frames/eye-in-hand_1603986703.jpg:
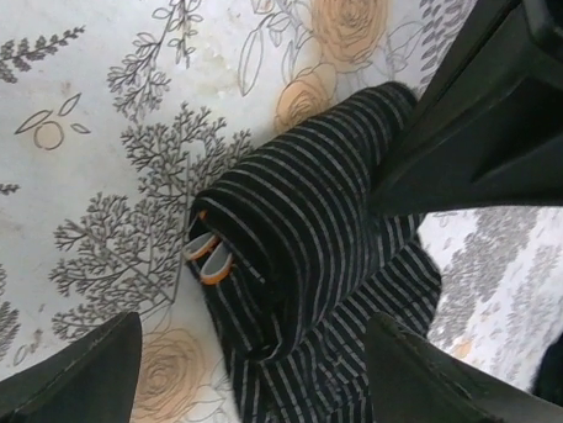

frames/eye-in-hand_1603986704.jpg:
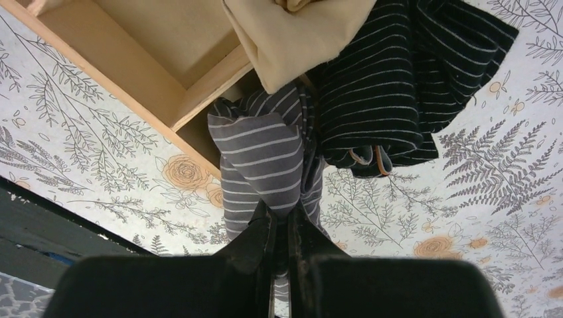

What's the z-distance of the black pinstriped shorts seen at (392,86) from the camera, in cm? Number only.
11.2
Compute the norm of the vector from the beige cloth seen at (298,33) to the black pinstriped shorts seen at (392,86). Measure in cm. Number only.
4.1
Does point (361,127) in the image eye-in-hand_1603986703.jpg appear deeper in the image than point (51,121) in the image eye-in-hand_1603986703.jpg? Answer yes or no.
yes
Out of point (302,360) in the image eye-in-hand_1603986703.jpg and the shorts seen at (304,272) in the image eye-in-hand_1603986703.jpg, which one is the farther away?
point (302,360) in the image eye-in-hand_1603986703.jpg
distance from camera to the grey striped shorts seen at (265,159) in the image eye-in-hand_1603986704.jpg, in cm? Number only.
11.8
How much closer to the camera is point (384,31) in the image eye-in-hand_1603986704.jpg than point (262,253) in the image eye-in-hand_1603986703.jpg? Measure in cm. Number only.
4.6
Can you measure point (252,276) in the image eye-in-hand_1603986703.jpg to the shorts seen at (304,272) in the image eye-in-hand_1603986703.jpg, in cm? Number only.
1.7
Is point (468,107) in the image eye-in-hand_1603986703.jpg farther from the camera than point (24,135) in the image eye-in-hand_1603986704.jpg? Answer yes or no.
no
